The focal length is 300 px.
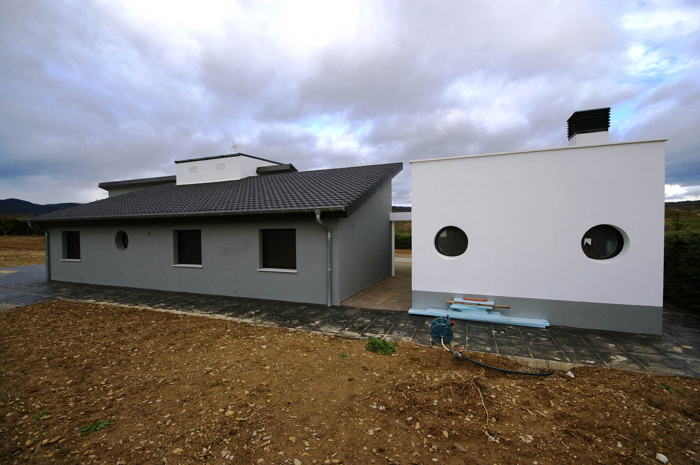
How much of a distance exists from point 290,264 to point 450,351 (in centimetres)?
487

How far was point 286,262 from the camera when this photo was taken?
8.22m

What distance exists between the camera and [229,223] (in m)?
8.60

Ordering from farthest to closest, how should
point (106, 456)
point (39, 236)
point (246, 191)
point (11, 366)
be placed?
1. point (39, 236)
2. point (246, 191)
3. point (11, 366)
4. point (106, 456)

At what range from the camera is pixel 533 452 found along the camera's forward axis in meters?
2.65

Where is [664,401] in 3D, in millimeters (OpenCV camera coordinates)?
(3537, 1900, 3375)

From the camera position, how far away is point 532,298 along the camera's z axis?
19.8 ft

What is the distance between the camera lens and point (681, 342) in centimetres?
505

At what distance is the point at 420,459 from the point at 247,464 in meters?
1.47

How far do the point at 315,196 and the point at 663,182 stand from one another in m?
7.04

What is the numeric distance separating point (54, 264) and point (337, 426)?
14.6 meters

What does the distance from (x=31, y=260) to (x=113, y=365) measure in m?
20.3

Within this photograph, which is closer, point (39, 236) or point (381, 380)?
point (381, 380)

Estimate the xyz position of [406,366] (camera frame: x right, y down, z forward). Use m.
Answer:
(0.79, 1.89, 4.23)

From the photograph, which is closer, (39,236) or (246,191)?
(246,191)

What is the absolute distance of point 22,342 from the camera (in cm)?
543

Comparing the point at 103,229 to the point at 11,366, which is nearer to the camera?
the point at 11,366

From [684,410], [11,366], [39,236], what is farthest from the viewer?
[39,236]

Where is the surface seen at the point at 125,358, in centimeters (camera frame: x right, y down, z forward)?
(-354, 199, 475)

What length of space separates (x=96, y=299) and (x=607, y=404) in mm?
11548

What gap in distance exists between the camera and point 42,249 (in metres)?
24.1

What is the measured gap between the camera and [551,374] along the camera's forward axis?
409cm

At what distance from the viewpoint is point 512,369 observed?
13.6 feet
